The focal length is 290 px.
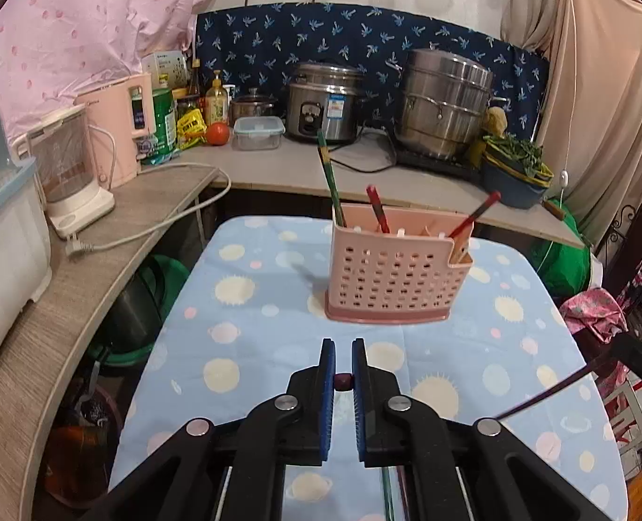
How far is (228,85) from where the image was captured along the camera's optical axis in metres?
0.95

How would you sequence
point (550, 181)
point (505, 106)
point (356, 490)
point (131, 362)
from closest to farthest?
point (356, 490)
point (131, 362)
point (550, 181)
point (505, 106)

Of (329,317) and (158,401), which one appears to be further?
(329,317)

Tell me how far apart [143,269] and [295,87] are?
66.1 centimetres

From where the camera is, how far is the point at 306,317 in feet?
1.29

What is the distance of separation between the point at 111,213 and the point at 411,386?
0.58 m

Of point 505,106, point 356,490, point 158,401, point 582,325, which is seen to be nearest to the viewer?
point 356,490

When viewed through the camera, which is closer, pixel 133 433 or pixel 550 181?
pixel 133 433

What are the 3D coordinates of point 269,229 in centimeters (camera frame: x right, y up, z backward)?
(-10.0, 6.0, -55.4)

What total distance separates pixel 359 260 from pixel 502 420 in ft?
0.90

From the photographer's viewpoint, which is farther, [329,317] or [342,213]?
[329,317]

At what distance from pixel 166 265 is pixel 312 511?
2.193ft

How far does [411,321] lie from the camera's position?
0.39 m

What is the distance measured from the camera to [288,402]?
7.8 centimetres

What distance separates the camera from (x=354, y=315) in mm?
386

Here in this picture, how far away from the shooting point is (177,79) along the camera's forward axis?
33.89 inches

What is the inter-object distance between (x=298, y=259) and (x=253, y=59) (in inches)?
37.45

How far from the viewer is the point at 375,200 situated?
25.8cm

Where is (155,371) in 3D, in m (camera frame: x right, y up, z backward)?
(-0.211, -0.136, -0.301)

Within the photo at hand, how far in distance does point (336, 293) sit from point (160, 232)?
302 millimetres

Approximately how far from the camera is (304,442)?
0.07m

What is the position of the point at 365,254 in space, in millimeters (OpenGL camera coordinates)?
(50, 7, -321)

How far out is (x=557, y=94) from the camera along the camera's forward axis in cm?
69.2
